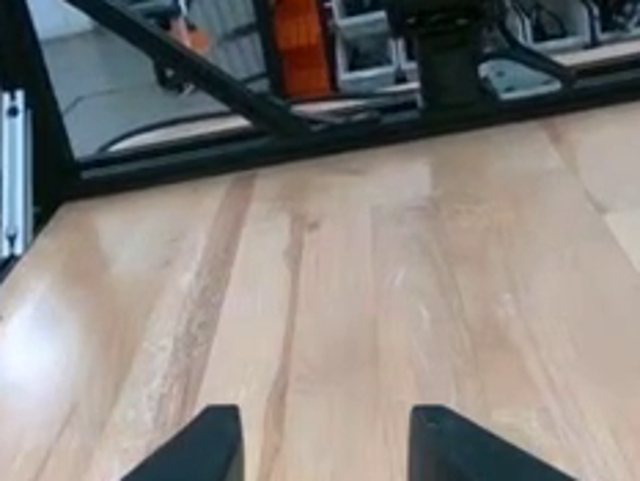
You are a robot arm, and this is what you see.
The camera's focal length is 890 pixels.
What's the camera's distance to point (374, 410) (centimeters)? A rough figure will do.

41 cm.

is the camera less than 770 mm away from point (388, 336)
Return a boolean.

True

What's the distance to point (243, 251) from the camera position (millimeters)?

613 mm.

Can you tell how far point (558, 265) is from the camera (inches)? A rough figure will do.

20 in.

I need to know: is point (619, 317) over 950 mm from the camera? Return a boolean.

False

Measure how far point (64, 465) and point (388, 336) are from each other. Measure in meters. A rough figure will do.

0.18 m.

